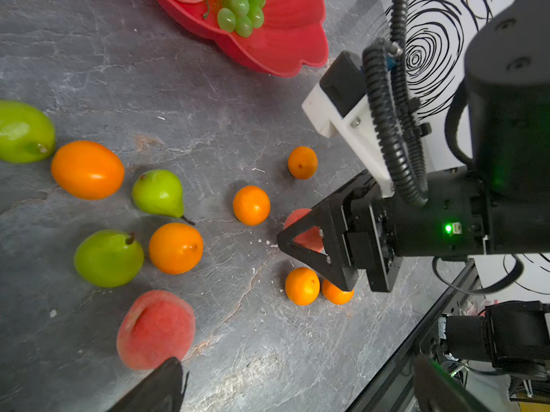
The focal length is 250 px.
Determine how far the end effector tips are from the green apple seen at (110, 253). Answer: 11.4 centimeters
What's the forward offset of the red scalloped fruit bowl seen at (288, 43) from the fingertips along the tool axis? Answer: 30.3 centimeters
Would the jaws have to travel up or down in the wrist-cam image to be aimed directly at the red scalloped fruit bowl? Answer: Up
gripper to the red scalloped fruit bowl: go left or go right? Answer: Left
